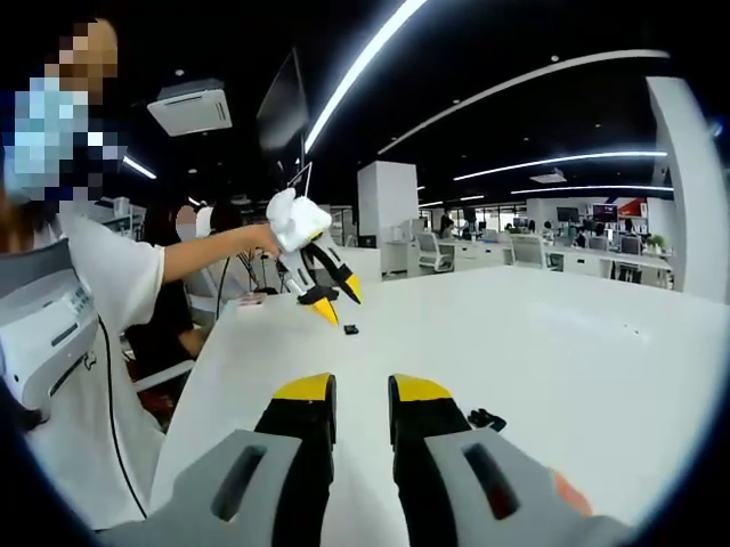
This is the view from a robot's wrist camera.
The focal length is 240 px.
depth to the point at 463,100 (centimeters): 241.4
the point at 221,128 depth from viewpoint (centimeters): 240.5
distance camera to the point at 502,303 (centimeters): 46.9
